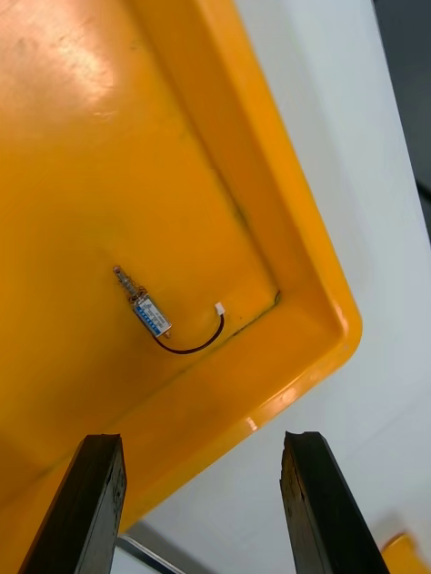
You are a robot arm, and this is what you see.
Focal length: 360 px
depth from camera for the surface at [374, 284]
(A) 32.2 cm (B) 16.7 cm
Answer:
A
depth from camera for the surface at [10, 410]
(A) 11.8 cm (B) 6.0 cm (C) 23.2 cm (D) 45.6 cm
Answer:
C
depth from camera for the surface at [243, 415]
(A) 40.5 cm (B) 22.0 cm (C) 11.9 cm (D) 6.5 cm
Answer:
B
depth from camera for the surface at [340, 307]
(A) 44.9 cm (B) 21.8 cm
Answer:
B
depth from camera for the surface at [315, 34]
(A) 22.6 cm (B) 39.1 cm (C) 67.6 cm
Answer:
A
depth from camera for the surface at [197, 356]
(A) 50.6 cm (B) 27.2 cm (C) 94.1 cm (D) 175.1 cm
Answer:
B
